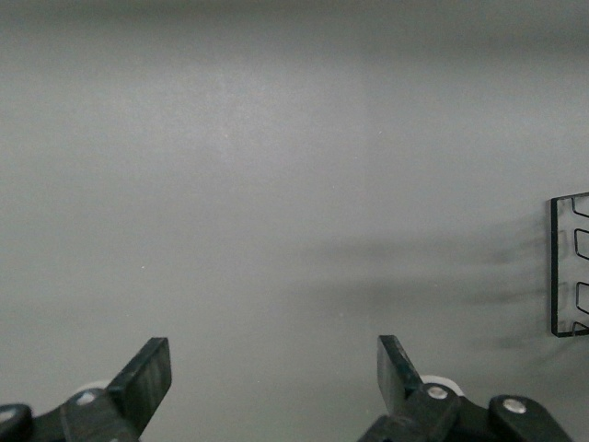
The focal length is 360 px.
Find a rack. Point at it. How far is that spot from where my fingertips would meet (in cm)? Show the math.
Where the fingertips would meet: pixel (274, 359), depth ≈ 16.4 cm
Rack: pixel (570, 267), depth ≈ 55.5 cm
Forward = object depth - fingertip depth = 55.5 - 16.4 = 39.1 cm
Right of the fingertips ≈ 43.9 cm
Down from the fingertips ≈ 0.5 cm
Total distance = √(forward² + right² + down²) = √(39.1² + 43.9² + 0.5²) = 58.8 cm
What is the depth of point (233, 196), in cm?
54.7
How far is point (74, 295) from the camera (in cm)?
58.0
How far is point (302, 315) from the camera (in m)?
0.579
